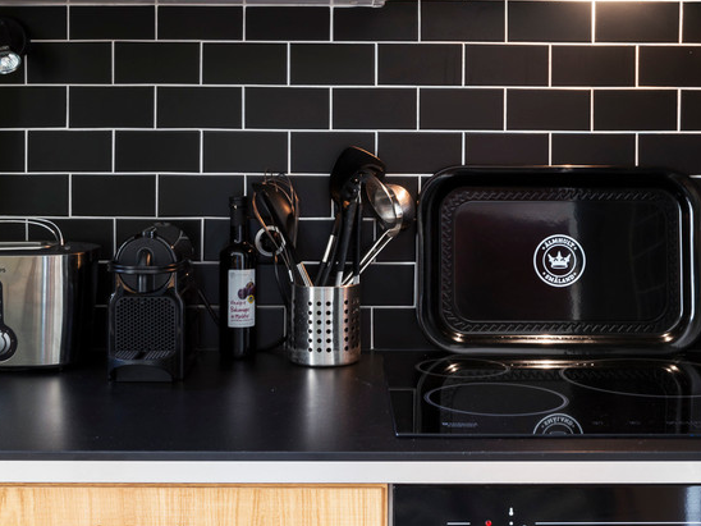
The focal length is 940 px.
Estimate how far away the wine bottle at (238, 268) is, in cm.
177.4
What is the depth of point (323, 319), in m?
1.737
